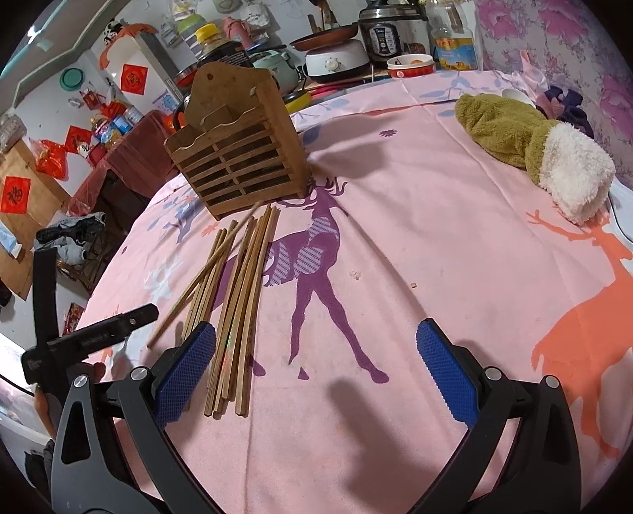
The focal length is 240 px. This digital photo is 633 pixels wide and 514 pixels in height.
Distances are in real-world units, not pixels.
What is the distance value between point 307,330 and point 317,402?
0.05 meters

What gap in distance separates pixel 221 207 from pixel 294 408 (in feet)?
0.88

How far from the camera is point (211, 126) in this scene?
0.23 m

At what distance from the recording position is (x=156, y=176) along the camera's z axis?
1.57 metres

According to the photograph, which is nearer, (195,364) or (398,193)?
(195,364)

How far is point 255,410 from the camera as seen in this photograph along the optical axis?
0.14m

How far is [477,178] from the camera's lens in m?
0.19

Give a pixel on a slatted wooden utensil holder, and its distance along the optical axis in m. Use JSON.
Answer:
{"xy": [237, 166], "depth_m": 0.261}

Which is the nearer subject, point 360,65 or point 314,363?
point 314,363

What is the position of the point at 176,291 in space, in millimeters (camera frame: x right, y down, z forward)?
(-168, 46, 253)

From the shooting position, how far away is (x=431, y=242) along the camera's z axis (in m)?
0.17

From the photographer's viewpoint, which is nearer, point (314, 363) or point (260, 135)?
point (314, 363)

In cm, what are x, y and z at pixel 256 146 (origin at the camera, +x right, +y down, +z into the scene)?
(-6.6, -11.5, 23.9)

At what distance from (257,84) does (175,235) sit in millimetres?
262

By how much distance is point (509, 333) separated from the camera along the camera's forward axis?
0.351 feet

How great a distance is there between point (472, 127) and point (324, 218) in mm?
192

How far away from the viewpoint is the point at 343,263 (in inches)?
7.48

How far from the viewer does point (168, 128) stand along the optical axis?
64.68 inches
